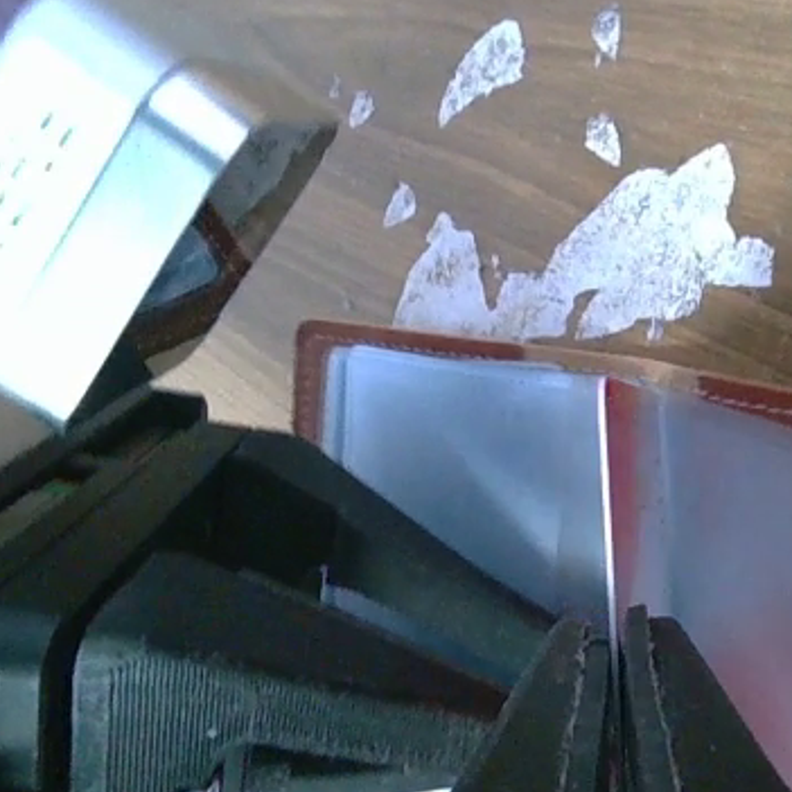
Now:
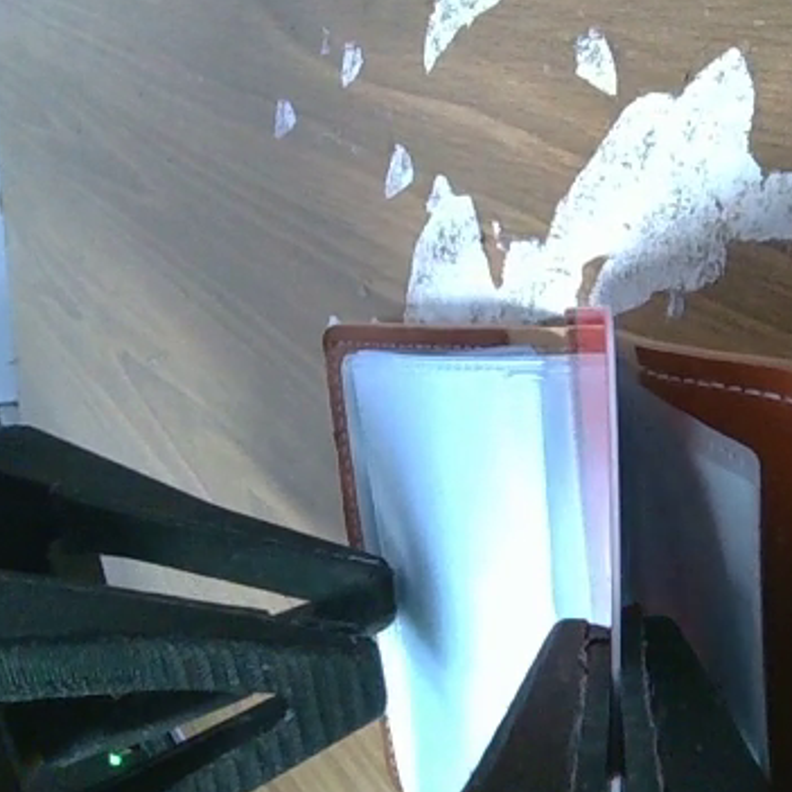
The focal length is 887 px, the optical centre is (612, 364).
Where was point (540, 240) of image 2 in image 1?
[537, 273]
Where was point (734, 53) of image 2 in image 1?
[721, 147]
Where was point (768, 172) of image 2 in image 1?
[740, 236]
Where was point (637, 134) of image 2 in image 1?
[634, 197]
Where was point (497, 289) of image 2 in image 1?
[490, 311]
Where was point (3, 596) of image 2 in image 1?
moved
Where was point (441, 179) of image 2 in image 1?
[444, 215]
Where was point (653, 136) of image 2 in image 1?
[647, 200]
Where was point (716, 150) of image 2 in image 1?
[700, 216]
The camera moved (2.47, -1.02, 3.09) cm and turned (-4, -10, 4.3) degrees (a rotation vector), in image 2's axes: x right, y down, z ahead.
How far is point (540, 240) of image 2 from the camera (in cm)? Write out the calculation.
Same point in image 1: (537, 273)
Lens distortion: small
Without the rotation = (537, 273) rotated by (4, 10, -4.3) degrees = (683, 210)
Shift in x = 683 - 540 = 143 px
Pixels from centre = 683 - 612 = 71 px
Depth = (focal length × move right - pixels from centre × move ahead) / shift = (887 × 2.47 - 71 × 3.09) / 143 = (2190.89 - 219.39) / 143 = 1971.5 / 143 = 13.8 cm
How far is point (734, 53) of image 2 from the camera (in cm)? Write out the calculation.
Same point in image 1: (721, 147)
Lens distortion: small
Without the rotation = (721, 147) rotated by (4, 10, -4.3) degrees = (867, 57)
Shift in x = 867 - 734 = 133 px
Pixels from centre = 867 - 612 = 255 px
Depth = (focal length × move right - pixels from centre × move ahead) / shift = (887 × 2.47 - 255 × 3.09) / 133 = (2190.89 - 787.95) / 133 = 1402.94 / 133 = 10.5 cm
